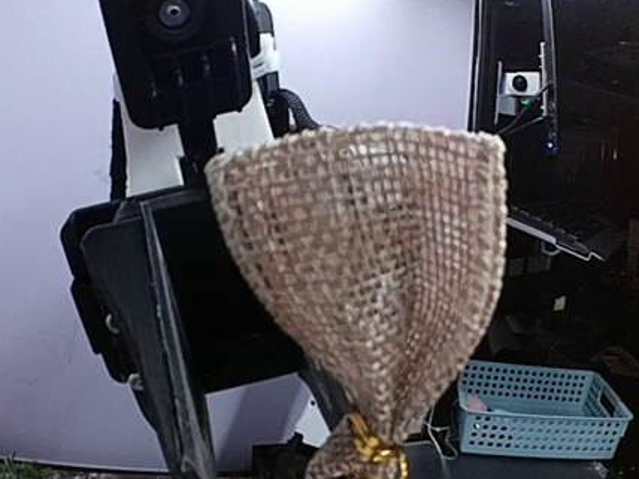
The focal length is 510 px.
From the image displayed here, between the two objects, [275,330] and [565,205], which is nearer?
[275,330]

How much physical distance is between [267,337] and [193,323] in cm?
2.5

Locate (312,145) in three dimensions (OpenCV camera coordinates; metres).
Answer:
(-0.001, -0.013, 0.068)

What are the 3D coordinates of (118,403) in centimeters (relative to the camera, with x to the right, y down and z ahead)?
(-28.2, 23.4, 66.3)

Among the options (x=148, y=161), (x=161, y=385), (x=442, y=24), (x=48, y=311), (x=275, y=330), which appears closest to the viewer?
(x=161, y=385)

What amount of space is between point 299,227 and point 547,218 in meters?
0.68

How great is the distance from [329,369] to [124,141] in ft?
0.32

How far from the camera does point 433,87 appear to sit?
0.69 m

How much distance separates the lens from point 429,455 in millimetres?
733

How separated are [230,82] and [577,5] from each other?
597mm

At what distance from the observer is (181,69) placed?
0.419 feet

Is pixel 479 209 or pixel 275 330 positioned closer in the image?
pixel 479 209

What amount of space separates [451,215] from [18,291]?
26.91 inches

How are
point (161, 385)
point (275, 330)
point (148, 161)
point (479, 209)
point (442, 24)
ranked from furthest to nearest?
1. point (442, 24)
2. point (275, 330)
3. point (148, 161)
4. point (161, 385)
5. point (479, 209)

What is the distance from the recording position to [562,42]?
0.53 metres

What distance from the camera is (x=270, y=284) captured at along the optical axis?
7.4 cm

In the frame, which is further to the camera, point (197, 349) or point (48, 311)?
point (48, 311)

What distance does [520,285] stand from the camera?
81.0 cm

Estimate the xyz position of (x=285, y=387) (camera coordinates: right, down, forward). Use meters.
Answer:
(-0.048, 0.215, 0.724)

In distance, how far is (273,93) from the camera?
254mm

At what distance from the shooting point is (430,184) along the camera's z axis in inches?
2.77

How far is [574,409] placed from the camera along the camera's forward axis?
86.6cm

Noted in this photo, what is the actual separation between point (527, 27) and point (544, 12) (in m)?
0.16
